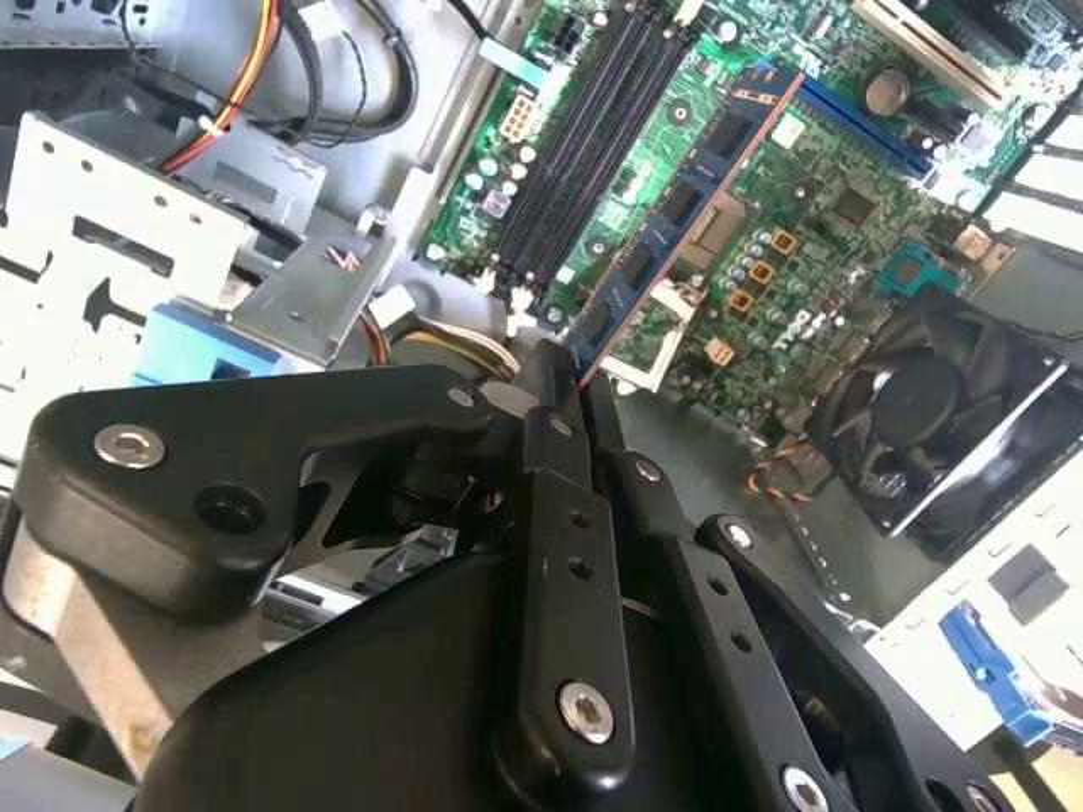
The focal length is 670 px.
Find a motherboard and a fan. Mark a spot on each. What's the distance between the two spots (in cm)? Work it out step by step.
Motherboard: at (611, 170), depth ≈ 32.5 cm
Fan: at (938, 415), depth ≈ 27.6 cm
Gap in the image plane ≈ 17.7 cm
Depth gap = 32.5 - 27.6 = 4.9 cm
Total distance = √(gap in the image plane² + depth gap²) = √(17.7² + 4.9²) = 18.4 cm
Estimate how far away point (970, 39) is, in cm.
30.2
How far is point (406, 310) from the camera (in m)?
0.34
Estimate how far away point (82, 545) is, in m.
0.06
